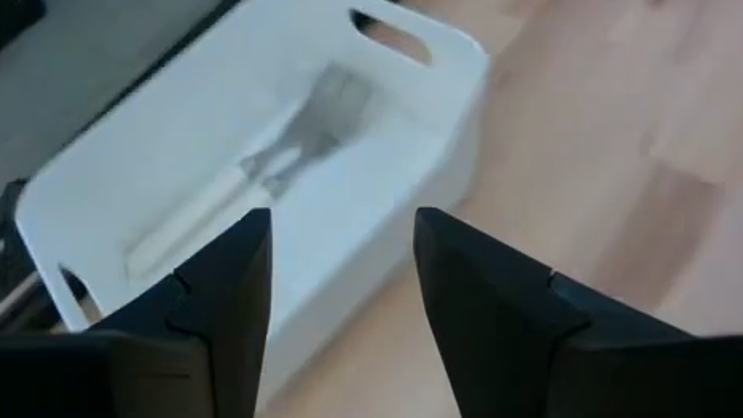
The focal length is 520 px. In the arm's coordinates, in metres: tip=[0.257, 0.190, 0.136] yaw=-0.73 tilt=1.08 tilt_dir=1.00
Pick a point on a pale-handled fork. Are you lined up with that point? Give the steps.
Pale-handled fork: at (255, 171)
Spot straight below the gripper: (423, 402)
Offset right in the image ≈ -0.076 m
Offset up in the image ≈ 0.128 m
Image right, in the arm's axes = (cos(yaw), sin(yaw)) = (cos(-0.73), sin(-0.73)) = (0.745, -0.667)
Image up, in the arm's axes = (-sin(yaw), cos(yaw)) = (0.667, 0.745)
Move = offset right × image right + offset up × image up = -0.076 × (0.745, -0.667) + 0.128 × (0.667, 0.745) = (0.029, 0.146) m
Target = tip + move = (0.257, 0.190) + (0.029, 0.146) = (0.286, 0.336) m
Length of the move = √(0.029² + 0.146²) = 0.149 m
Lined up (within 0.02 m)? 0.149 ≥ 0.02, so no
